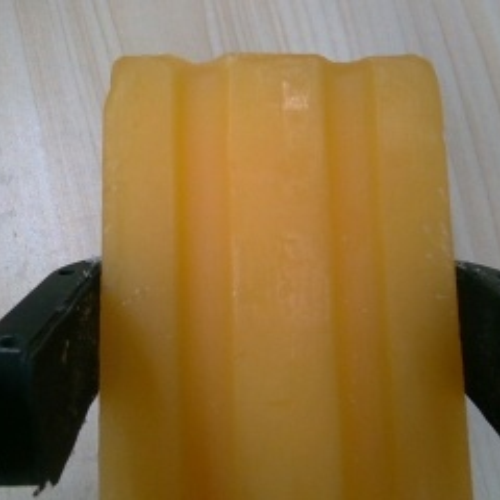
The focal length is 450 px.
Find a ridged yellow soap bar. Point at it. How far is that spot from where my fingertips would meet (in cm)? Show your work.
Where the fingertips would meet: pixel (268, 284), depth: about 11.2 cm
Ridged yellow soap bar: pixel (284, 380), depth: about 8.1 cm
Ahead = object depth - fingertip depth = 8.1 - 11.2 = -3.1 cm
Right of the fingertips: about 0.0 cm
Down from the fingertips: about 1.5 cm
Total distance = sqrt(ahead^2 + right^2 + down^2) = sqrt((-3.1)^2 + 0.0^2 + 1.5^2) = 3.4 cm
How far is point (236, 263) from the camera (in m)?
0.083
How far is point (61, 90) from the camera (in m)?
0.181
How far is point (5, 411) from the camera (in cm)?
6.6
